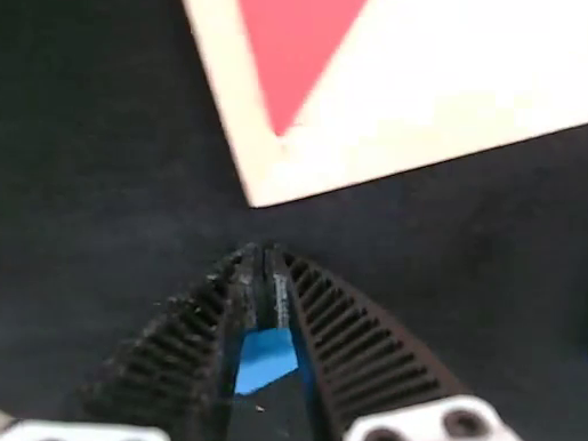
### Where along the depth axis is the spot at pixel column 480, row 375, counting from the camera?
6.9 in

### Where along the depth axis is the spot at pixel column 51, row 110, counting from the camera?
4.7 in

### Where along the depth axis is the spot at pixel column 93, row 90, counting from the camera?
4.6 in

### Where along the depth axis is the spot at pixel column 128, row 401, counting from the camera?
3.4 in

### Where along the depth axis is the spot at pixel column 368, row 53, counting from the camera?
4.6 in

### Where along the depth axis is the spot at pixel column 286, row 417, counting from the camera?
7.0 in

